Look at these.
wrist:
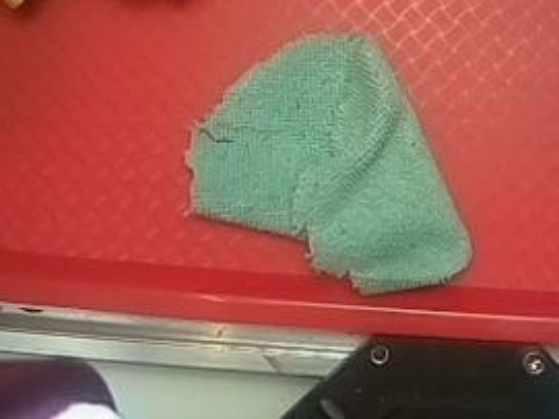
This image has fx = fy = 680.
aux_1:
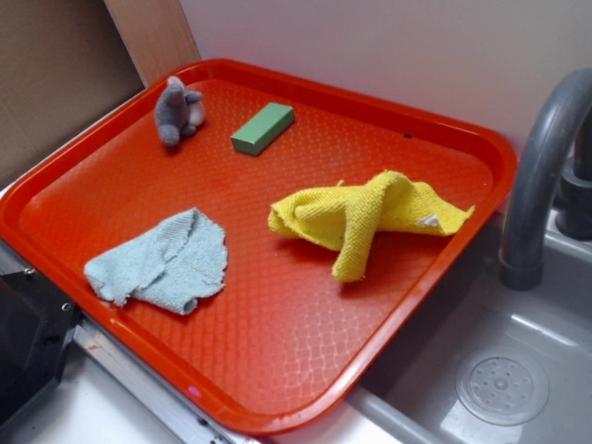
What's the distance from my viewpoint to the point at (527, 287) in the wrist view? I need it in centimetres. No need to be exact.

~28 centimetres.

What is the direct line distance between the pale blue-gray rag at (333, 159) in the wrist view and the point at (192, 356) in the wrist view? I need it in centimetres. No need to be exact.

~10 centimetres.

